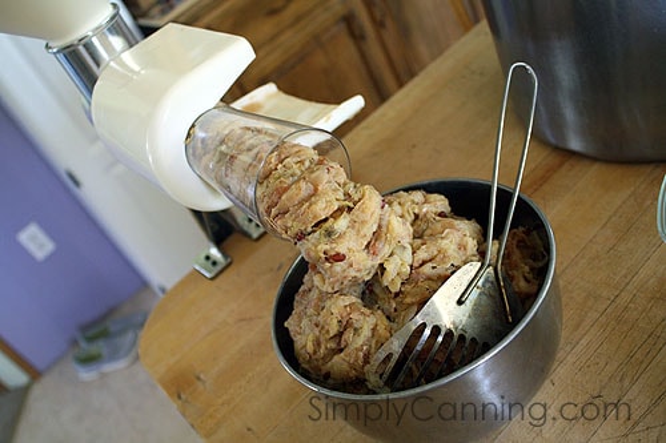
Range to the stainless steel bowl at pixel (465, 386), in m? Just the number.
0.674
What is the Euclidean distance between the clear plastic tube at pixel (248, 153) and the bowl rim at pixel (457, 371), in m? Just the number.
0.257
Let me know the depth of the bowl rim. Answer in m. Just the number.
0.664
How far is the stainless steel bowl at pixel (465, 386) from the white plastic housing at pixel (167, 104), in m? Just the number.
0.377
What's the spatial distance between the point at (665, 350) and the point at (280, 202), in m? Just the number.
0.306
In this picture, how far from the camera is the white plastic housing at pixel (167, 104), in m? Just the number.
0.880
The point at (177, 302) further away than the point at (665, 350)? True or false?
True.
